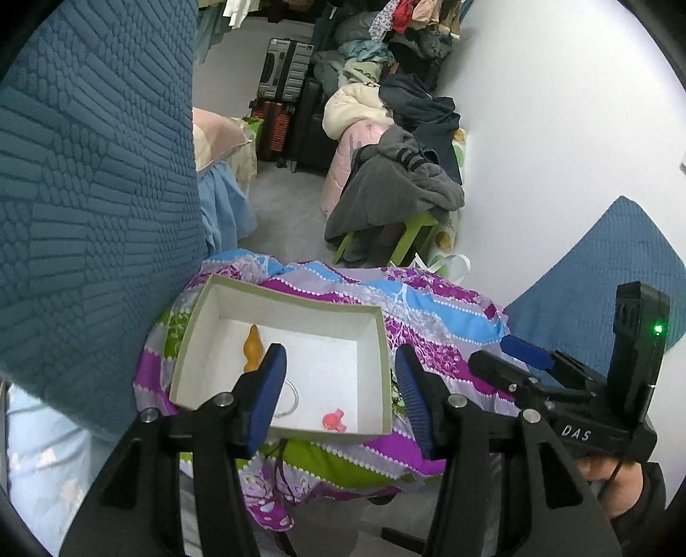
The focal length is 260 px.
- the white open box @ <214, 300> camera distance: 35.0 cm.
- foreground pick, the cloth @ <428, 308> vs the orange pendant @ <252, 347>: The orange pendant.
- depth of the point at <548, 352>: 17.6 cm.
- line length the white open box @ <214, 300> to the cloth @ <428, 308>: 40.3 cm.
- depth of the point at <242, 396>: 8.2 cm.
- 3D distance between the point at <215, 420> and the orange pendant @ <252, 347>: 31.8 cm.
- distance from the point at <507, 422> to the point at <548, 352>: 17.1 cm.
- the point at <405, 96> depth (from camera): 88.8 cm.
